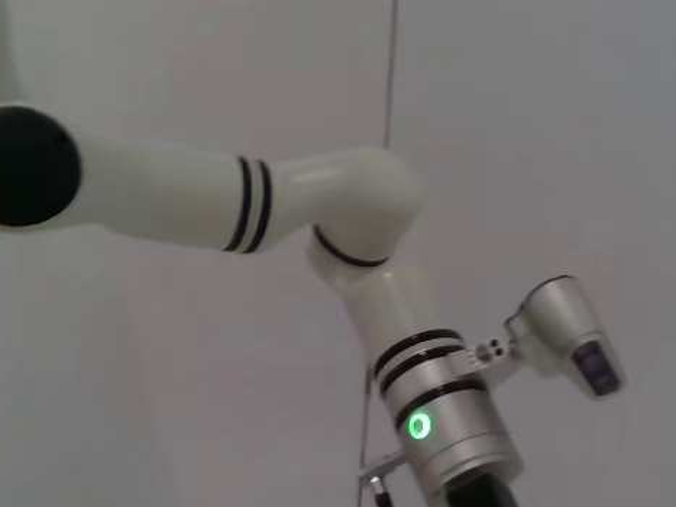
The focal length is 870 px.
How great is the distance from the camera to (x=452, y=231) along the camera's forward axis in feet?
2.689

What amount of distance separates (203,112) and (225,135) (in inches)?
1.11

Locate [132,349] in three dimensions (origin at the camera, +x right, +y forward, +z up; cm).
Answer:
(-18.0, 79.0, -8.5)

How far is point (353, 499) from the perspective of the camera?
0.810m

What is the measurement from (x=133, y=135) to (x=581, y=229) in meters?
0.424

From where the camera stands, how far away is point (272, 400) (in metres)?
0.804

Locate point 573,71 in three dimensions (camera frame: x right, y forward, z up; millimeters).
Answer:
(226, 828, 175)

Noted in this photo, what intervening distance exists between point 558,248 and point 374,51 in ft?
0.838

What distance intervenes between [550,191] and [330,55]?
0.245 metres

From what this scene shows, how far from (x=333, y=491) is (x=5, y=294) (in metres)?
0.337

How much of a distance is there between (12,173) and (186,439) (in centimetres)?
43.1

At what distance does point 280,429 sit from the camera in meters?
0.804

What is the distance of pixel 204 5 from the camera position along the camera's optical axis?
80.3cm

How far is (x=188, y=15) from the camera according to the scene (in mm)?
802

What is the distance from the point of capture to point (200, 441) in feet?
2.608

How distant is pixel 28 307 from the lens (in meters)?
0.782

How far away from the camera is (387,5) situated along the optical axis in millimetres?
817

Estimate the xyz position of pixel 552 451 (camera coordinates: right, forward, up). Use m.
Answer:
(0.204, 0.831, -0.188)
